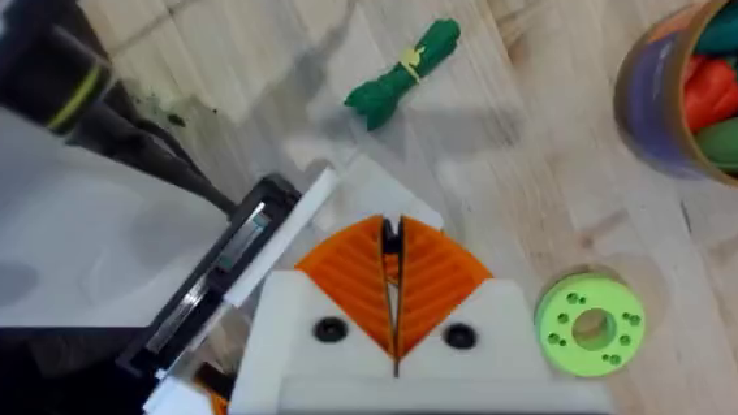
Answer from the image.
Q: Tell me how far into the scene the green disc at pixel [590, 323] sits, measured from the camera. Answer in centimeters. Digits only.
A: 41.0
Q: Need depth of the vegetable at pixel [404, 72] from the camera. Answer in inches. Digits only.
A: 14.2
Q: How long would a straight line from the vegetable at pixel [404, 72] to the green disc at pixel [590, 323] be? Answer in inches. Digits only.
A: 10.6
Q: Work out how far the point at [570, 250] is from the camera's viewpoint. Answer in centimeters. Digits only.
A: 40.0
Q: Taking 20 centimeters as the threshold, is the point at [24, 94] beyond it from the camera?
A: nope
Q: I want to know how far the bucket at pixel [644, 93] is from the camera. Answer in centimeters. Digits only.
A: 32.4
